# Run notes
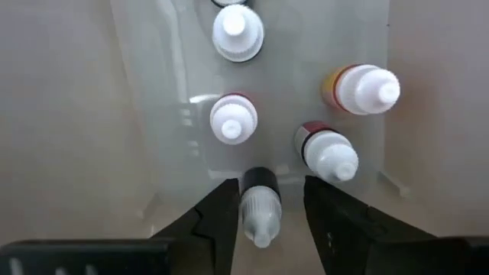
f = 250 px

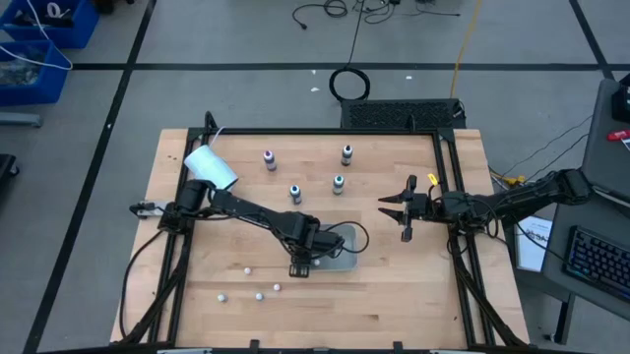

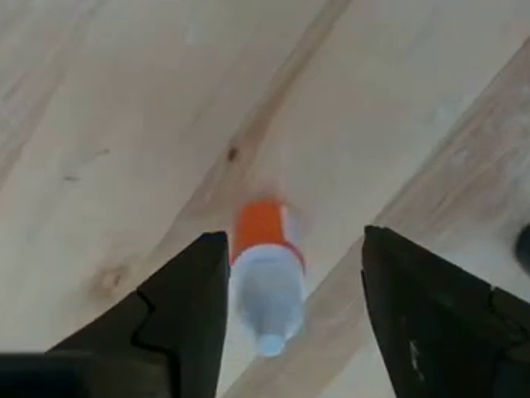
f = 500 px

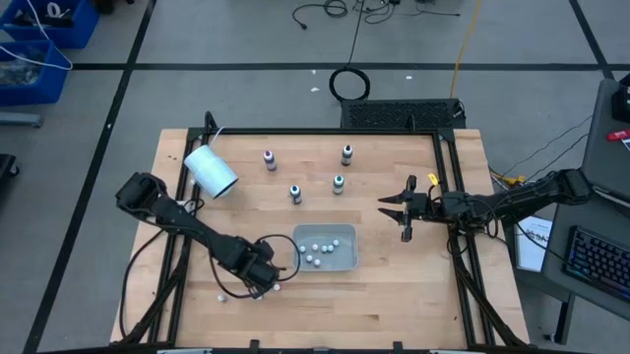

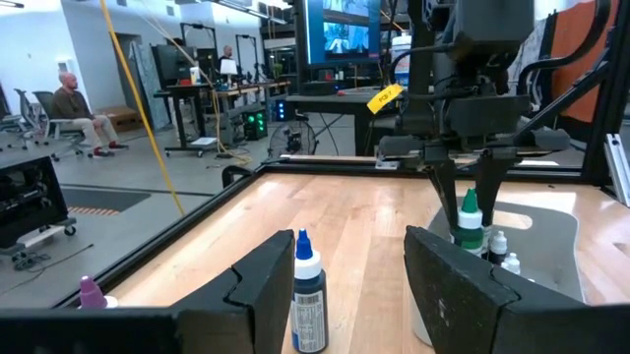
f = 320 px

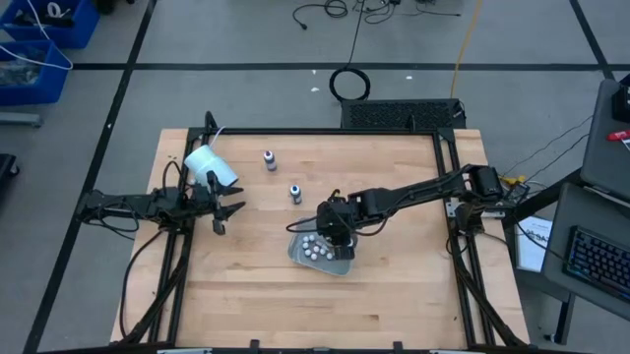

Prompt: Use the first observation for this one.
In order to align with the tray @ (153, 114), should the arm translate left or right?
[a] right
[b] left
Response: [b] left

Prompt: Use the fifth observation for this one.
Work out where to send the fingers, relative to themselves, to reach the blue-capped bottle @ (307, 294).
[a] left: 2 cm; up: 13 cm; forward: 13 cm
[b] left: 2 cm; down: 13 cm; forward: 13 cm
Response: [b] left: 2 cm; down: 13 cm; forward: 13 cm

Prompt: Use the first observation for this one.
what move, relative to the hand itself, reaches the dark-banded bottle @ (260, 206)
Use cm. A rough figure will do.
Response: left: 0 cm; down: 0 cm; back: 1 cm

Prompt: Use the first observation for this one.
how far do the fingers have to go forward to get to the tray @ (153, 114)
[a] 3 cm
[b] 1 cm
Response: [a] 3 cm

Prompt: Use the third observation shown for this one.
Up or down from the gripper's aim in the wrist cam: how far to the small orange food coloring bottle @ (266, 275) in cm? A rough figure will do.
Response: down: 1 cm

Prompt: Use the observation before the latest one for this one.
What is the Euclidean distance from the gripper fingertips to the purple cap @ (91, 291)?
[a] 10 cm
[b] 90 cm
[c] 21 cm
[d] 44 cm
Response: [c] 21 cm

